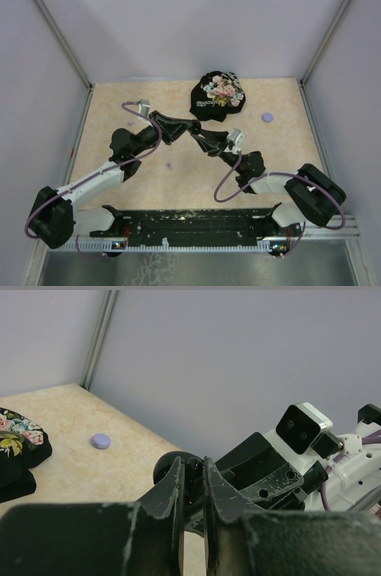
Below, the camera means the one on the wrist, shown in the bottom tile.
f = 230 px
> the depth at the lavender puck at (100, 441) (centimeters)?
Close to 60.9 cm.
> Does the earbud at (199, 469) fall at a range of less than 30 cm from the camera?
Yes
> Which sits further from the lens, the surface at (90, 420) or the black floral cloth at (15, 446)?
The surface at (90, 420) is the more distant one.
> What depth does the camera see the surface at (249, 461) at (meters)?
0.224 m.
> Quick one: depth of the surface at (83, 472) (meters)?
0.522 m from the camera.
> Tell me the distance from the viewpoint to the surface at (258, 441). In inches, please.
Roughly 9.1 in.
